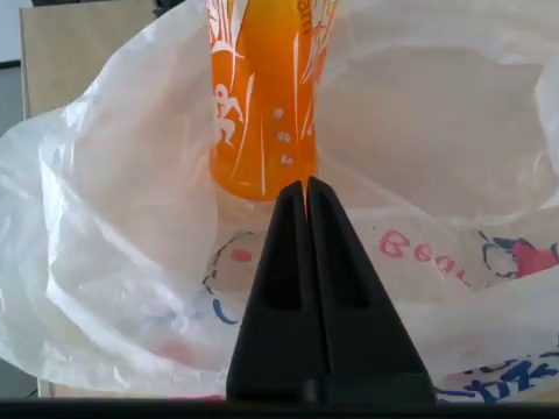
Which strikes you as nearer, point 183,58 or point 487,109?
point 183,58

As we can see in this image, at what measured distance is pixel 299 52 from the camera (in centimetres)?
17.8

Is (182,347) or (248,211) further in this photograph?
(248,211)

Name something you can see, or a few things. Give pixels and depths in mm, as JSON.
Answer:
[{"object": "bottle", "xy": [262, 99], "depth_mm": 192}, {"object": "bag", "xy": [93, 234], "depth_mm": 129}]

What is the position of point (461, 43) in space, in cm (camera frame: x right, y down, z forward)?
(12.5, -11.4, 26.1)

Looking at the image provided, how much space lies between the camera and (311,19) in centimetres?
16.9

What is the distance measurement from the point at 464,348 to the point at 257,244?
11.6cm

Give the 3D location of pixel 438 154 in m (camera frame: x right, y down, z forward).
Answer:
(0.104, -0.036, 0.250)

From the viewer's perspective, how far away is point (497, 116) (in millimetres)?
238

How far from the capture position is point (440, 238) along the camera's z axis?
0.221 metres

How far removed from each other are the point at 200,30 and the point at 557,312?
20.2cm

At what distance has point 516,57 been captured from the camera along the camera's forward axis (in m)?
0.239

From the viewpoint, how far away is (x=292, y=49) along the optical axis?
0.577 feet

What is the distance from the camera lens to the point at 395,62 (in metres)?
0.272

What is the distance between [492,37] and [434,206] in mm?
120

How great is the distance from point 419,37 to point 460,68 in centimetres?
3.5

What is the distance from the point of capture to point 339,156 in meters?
0.261

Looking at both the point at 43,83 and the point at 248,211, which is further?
the point at 43,83
